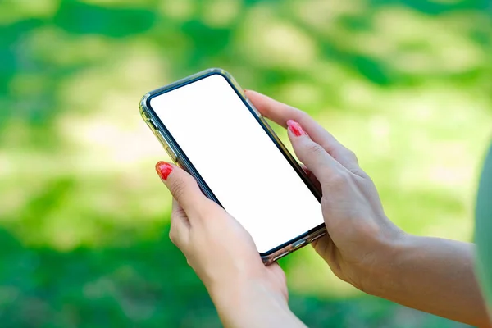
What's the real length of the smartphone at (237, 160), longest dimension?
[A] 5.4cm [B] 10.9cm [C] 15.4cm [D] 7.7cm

C

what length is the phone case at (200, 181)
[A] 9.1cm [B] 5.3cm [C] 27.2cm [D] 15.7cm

D

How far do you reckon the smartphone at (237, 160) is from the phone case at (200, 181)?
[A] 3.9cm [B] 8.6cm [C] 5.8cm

A

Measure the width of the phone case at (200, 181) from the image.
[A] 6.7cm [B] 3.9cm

A

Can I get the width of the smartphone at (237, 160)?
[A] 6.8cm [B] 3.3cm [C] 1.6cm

A

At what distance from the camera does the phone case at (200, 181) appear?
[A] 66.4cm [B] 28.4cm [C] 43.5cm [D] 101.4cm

A

